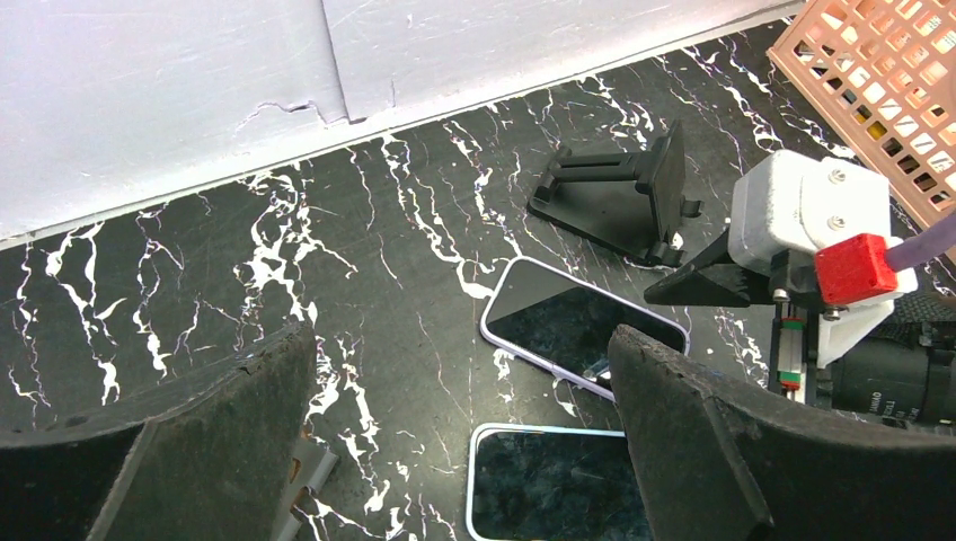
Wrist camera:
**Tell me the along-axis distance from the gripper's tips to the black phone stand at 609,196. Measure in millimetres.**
242 millimetres.

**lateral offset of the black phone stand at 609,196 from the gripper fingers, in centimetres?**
12.4 centimetres right, more or less.

